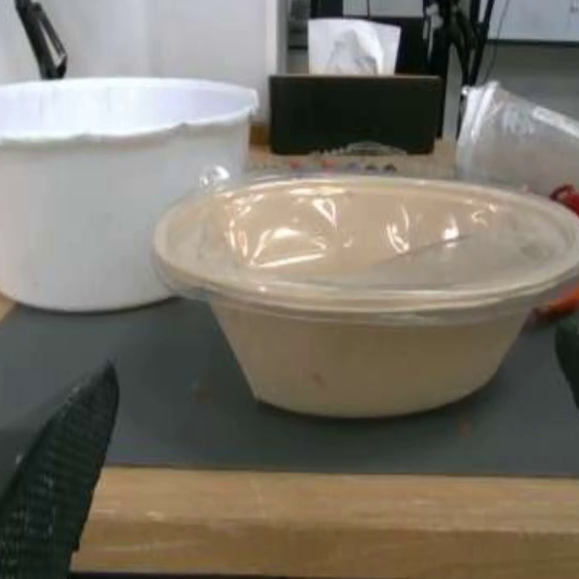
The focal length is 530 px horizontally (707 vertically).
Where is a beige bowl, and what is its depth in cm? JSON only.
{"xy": [367, 295], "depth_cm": 18.9}
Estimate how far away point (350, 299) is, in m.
0.188
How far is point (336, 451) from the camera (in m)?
0.237
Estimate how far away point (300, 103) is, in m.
0.678
